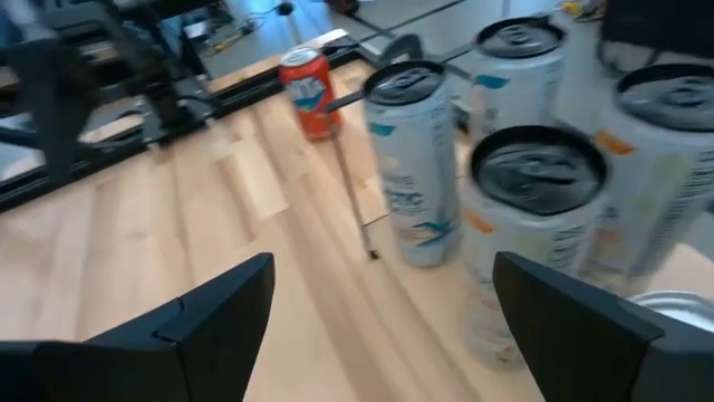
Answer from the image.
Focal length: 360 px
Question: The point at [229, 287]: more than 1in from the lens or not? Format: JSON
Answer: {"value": true}

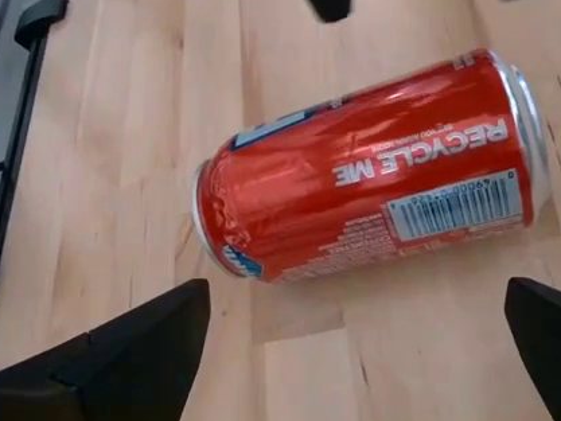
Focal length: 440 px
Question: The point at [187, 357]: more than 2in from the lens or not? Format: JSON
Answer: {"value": true}

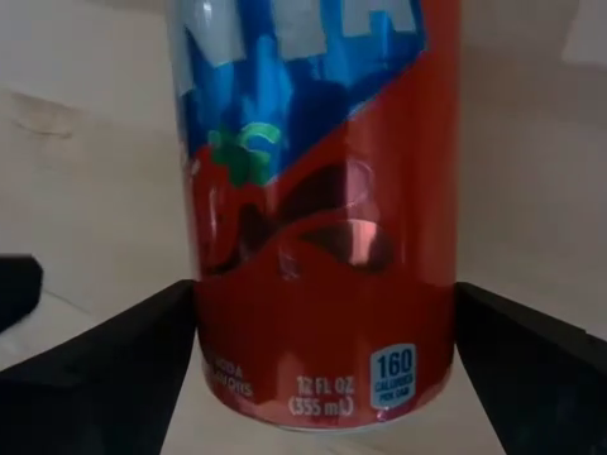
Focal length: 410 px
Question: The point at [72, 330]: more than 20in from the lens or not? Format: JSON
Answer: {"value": false}

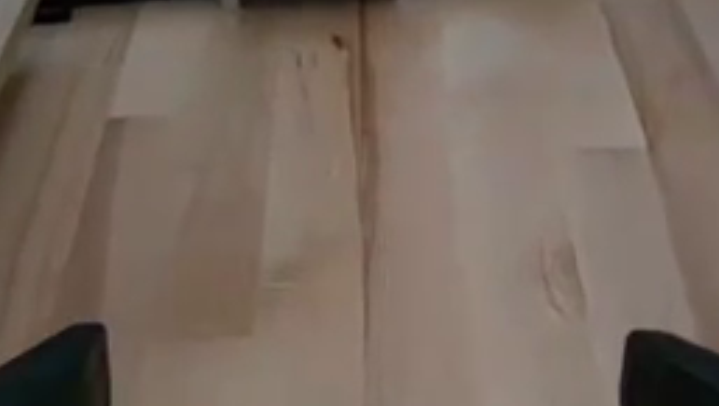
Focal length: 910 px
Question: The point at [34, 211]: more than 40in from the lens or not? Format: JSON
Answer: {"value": false}

